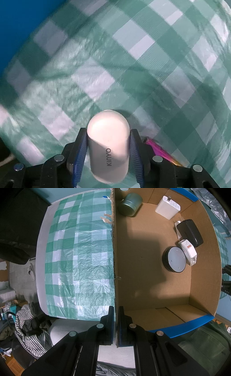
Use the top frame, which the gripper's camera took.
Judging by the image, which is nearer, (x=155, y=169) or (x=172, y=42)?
(x=155, y=169)

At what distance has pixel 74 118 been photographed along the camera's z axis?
0.443ft

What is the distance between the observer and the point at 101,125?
0.346ft

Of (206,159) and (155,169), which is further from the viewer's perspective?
(206,159)

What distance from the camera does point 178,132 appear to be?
0.138 m

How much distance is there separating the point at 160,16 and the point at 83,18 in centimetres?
8.6

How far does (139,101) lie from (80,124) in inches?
2.53

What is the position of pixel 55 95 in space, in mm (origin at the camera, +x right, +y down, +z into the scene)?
(-62, 1, 133)

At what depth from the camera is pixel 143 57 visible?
13.4cm

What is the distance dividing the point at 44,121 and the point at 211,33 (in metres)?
0.230

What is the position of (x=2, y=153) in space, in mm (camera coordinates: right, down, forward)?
(-162, 86, 134)

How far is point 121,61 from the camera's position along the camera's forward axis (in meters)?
0.134

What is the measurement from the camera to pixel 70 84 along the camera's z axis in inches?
5.25

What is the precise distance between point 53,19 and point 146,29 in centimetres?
10.5

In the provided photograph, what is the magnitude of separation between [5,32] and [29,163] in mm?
158

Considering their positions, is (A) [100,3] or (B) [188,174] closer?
(B) [188,174]

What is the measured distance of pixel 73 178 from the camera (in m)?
0.063

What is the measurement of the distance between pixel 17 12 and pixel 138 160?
0.156 metres

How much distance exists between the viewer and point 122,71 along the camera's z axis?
13.4cm

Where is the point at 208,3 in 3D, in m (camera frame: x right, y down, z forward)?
(0.136, -0.131, 0.131)

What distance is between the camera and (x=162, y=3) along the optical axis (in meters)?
0.131
